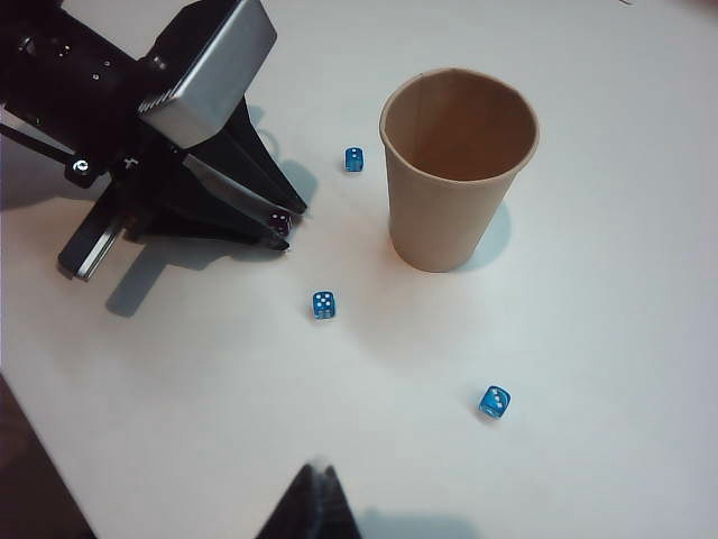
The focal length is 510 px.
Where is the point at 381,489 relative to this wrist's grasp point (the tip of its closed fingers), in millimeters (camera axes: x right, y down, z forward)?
(17, 68, 147)

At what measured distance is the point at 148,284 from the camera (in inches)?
11.77

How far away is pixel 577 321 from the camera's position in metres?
0.29

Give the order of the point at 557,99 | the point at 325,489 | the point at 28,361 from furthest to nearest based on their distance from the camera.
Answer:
the point at 557,99
the point at 28,361
the point at 325,489

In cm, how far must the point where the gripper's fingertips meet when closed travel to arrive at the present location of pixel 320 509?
1.0

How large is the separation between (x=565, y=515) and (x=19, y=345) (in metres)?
0.29

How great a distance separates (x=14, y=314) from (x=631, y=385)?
34.0 centimetres

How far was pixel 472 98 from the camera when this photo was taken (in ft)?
0.87

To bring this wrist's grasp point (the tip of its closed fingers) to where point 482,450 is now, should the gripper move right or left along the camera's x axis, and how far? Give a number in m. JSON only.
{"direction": "right", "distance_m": 0.067}

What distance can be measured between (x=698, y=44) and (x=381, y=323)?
373 millimetres

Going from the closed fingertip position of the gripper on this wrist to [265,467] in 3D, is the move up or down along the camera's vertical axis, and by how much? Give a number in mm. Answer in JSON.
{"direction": "down", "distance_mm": 59}

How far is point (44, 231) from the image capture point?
317mm

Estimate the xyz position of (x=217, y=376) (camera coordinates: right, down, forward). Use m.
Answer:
(-0.078, 0.057, 0.270)

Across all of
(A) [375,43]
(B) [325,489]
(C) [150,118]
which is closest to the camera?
(C) [150,118]

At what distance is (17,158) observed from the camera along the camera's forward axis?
34.8 cm

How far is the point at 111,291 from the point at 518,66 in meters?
0.34

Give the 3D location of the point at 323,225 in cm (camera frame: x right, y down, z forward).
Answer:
(-2.6, -2.7, 32.3)

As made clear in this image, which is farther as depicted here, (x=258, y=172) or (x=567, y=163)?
(x=567, y=163)

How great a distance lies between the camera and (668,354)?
28.1 cm

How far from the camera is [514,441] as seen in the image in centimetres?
25.5

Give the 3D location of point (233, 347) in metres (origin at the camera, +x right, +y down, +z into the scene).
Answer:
(-0.072, 0.043, 0.279)

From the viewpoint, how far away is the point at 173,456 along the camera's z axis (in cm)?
24.9

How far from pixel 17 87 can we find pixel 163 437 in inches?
6.95

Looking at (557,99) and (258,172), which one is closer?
(258,172)

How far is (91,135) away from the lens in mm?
242

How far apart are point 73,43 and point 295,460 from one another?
221mm
